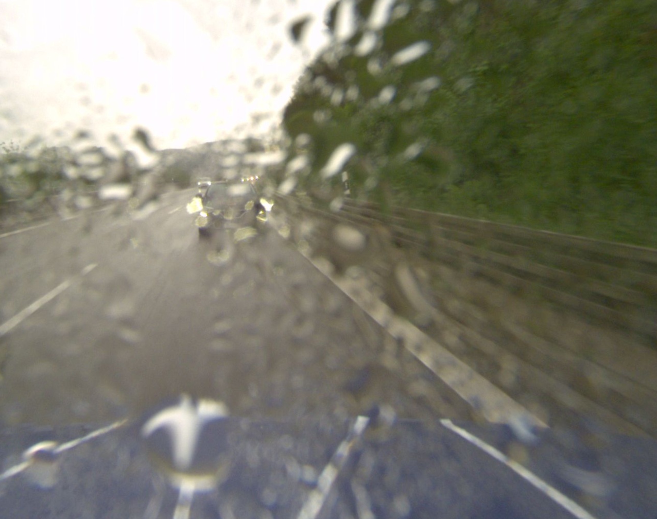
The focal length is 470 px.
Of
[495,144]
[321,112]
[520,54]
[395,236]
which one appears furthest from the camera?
[321,112]

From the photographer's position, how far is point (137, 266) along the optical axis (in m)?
8.38

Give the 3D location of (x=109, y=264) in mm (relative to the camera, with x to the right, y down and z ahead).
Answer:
(-4304, 165, 8632)

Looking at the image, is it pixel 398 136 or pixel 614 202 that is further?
pixel 398 136

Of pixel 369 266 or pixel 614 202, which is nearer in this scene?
pixel 614 202

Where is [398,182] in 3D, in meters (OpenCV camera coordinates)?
(1.38, -1.71, 10.77)

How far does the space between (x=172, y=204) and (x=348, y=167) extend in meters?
13.6

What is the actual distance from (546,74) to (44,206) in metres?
18.1

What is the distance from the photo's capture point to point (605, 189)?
7.43 meters

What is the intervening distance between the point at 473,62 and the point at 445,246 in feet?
28.5

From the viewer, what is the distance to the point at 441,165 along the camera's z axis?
11.4 m

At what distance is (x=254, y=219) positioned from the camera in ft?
44.3

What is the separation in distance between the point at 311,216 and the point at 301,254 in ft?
21.2

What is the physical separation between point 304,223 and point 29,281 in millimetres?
8929

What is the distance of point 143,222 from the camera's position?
54.4 ft

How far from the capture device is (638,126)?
7187 mm

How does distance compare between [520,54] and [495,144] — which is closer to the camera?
[495,144]

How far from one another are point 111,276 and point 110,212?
50.7 ft

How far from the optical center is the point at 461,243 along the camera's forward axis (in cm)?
687

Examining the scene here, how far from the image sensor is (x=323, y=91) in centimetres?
5078

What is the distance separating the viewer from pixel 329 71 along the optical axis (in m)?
49.8

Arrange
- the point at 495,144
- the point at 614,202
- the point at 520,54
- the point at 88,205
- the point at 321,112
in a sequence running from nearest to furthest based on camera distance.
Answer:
the point at 614,202 → the point at 495,144 → the point at 520,54 → the point at 88,205 → the point at 321,112

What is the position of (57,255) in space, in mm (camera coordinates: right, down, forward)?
(-5993, 7, 9439)
